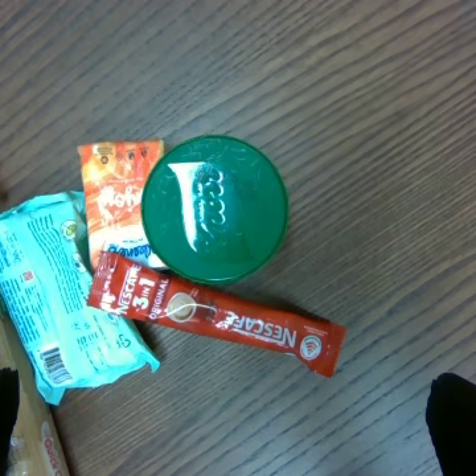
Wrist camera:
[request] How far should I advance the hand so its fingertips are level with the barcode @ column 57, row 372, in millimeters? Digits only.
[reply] 133
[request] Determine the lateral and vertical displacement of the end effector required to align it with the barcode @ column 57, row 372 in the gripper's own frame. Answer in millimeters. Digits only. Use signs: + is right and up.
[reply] [-104, -115]
